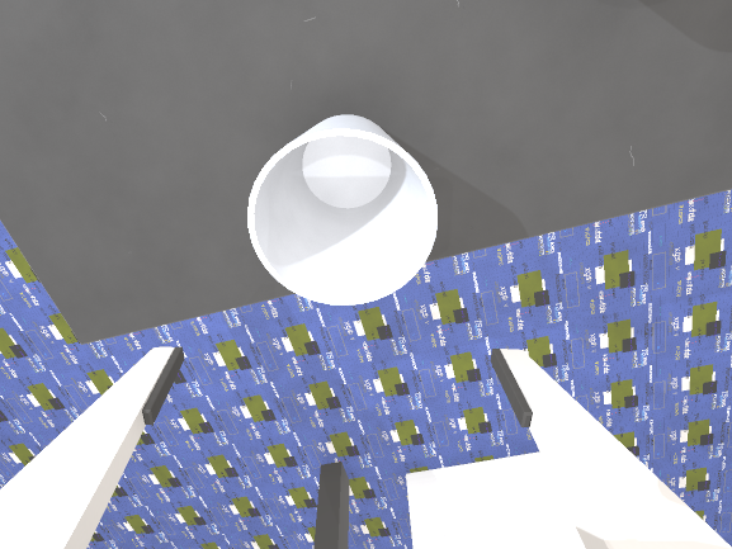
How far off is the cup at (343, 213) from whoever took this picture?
Looks like 32.2 centimetres.
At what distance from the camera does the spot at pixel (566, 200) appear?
Roughly 33.2 centimetres.
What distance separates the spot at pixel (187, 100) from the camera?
Around 29.7 centimetres.
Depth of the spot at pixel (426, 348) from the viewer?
Roughly 120.2 centimetres from the viewpoint.
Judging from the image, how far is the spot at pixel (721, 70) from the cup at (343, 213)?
Straight line: 22.6 centimetres.
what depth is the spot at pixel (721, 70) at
29.6 centimetres.
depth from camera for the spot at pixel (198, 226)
Roughly 33.6 centimetres from the viewpoint.
